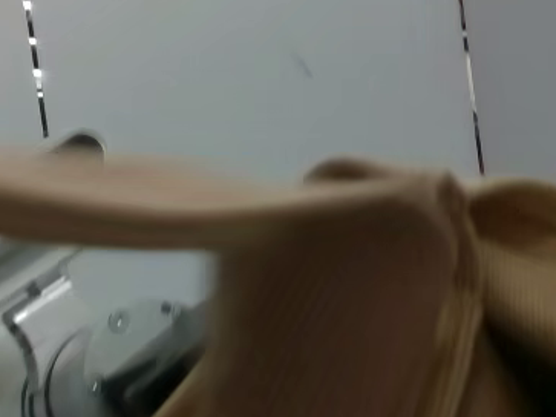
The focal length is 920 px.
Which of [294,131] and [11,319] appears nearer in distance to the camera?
[11,319]

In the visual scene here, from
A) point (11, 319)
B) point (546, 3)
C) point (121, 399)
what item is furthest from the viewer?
point (546, 3)

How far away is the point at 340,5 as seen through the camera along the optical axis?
880mm

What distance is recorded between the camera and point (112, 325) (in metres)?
0.31

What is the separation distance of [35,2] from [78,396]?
56.8 cm

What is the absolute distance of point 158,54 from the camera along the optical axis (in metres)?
0.83

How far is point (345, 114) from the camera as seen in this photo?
2.897 feet

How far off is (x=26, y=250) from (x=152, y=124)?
1.637 ft

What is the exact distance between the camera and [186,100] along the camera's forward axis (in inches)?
33.07

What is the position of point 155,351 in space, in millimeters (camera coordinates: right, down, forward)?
(-40, 46, 298)

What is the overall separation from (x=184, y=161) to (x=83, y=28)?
0.476 ft

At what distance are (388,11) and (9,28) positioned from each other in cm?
34.9

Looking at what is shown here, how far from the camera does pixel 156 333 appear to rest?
303 mm

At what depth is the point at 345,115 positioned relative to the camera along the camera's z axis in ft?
2.90

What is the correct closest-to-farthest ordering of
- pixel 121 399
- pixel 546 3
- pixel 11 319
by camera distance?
1. pixel 121 399
2. pixel 11 319
3. pixel 546 3

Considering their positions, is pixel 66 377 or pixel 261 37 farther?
pixel 261 37

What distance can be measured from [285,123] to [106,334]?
0.57 meters

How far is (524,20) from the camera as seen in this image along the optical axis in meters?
0.84

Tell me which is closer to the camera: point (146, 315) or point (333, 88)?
point (146, 315)

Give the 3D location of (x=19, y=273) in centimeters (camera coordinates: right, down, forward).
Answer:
(-9.6, 2.4, 34.4)

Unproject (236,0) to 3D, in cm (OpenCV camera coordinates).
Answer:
(-3.8, -19.0, 85.2)

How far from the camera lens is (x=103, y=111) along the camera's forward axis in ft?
2.69
